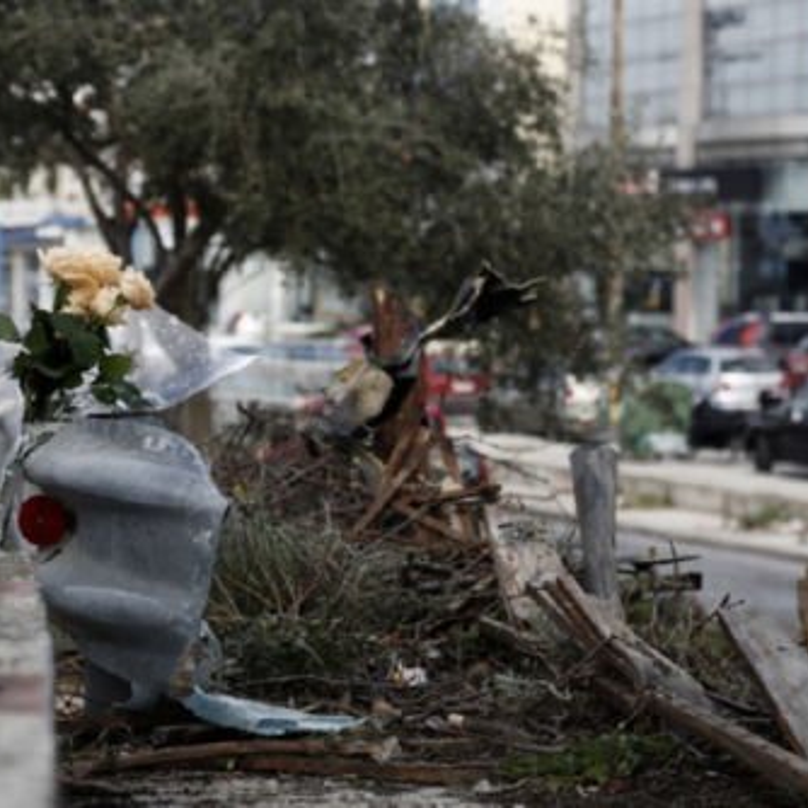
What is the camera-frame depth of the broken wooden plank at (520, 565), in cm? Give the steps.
Opposite edges: (519, 518), (545, 633)
Actual span parallel to the image plane: about 39.4 cm
Apparent span = sqrt((545 - 519)^2 + (633 - 518)^2) = 118 px
Focal length: about 2010 px
Depth = focal length * actual span / apparent span = 2010 * 39.4 / 118 = 671.1 cm
